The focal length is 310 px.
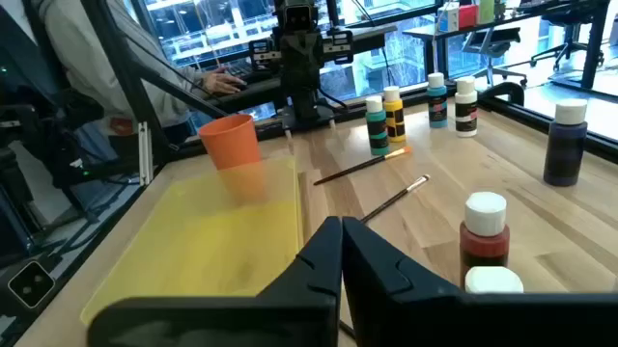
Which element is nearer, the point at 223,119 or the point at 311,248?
the point at 311,248

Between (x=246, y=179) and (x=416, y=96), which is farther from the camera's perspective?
(x=416, y=96)

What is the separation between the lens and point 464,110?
20.90 inches

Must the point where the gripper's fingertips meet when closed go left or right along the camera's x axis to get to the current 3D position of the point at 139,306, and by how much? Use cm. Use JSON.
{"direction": "left", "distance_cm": 3.0}

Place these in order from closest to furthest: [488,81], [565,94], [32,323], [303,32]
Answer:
[32,323] → [303,32] → [565,94] → [488,81]

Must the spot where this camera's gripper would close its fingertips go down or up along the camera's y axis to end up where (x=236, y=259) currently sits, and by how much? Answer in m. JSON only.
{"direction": "down", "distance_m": 0.088}

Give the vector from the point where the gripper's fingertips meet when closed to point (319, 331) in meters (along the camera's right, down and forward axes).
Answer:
(-0.010, -0.001, -0.074)

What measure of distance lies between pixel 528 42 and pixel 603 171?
13.497 feet

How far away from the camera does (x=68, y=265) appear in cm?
44.1

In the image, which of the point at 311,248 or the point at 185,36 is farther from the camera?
the point at 185,36

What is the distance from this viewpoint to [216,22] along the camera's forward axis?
137.56 inches

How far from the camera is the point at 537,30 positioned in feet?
11.580

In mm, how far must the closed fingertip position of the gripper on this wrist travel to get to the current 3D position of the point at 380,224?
295

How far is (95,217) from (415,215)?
3090mm

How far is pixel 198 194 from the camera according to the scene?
48.1 cm

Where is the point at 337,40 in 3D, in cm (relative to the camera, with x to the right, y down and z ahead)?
(4.0, -24.3, 56.6)

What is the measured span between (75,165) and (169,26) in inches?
130.99

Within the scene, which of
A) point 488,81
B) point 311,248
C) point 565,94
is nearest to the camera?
point 311,248

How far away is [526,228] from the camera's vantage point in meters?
0.331

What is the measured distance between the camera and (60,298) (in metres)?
0.392

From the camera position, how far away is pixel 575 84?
3040mm

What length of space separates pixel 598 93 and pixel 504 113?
3.125 metres

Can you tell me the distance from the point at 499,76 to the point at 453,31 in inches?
64.53

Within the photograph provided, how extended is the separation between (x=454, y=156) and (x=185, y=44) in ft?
12.482

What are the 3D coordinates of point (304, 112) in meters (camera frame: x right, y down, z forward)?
(-0.026, -0.148, 0.747)

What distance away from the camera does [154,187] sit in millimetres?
649

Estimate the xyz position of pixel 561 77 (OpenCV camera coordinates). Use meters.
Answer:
(2.591, -1.020, 3.249)
